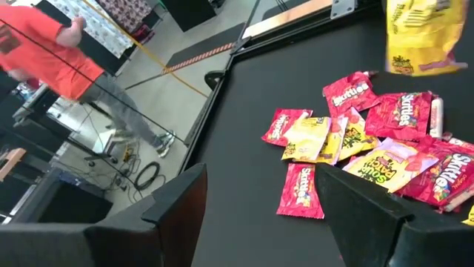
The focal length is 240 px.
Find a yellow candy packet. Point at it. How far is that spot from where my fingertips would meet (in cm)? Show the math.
Where the fingertips would meet: pixel (261, 177), depth ≈ 11.0 cm
Yellow candy packet: pixel (306, 134), depth ≈ 37.9 cm
Forward = object depth - fingertip depth = 37.9 - 11.0 = 26.9 cm
Right of the fingertips ≈ 9.8 cm
Down from the fingertips ≈ -2.1 cm
Straight-line distance = √(forward² + right² + down²) = √(26.9² + 9.8² + (-2.1)²) = 28.7 cm
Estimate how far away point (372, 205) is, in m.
0.07
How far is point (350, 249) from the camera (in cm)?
7.9
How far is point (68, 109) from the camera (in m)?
3.34
